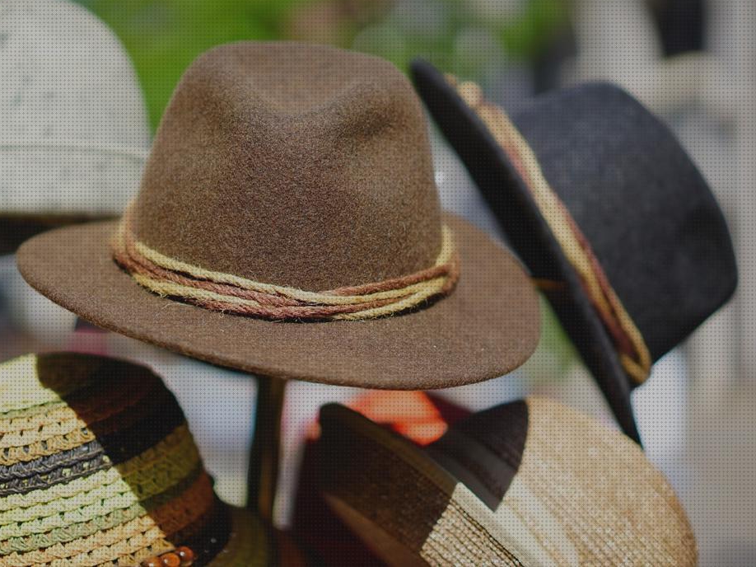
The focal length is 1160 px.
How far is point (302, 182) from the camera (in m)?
0.65
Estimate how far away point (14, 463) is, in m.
0.65
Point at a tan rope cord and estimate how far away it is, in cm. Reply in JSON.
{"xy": [280, 295], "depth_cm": 65.1}
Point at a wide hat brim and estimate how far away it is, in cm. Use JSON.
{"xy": [308, 349], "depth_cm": 62.6}
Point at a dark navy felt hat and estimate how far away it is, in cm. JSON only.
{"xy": [607, 209], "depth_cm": 79.0}
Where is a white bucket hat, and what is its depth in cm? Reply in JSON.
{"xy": [3, 137], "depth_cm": 79.8}
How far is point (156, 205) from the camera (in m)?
0.69
